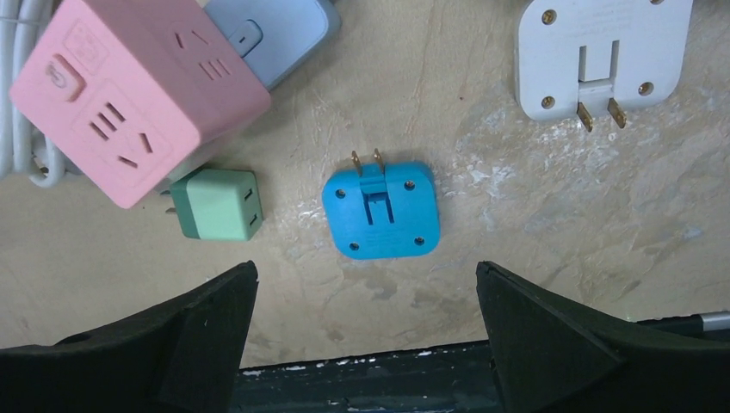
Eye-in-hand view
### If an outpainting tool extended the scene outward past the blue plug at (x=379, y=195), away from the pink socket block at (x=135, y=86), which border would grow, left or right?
right

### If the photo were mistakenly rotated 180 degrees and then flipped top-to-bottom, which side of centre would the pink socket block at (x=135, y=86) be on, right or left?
right

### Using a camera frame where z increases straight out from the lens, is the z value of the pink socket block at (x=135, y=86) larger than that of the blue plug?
no

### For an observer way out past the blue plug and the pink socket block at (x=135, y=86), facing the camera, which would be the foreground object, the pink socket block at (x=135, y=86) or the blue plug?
the blue plug

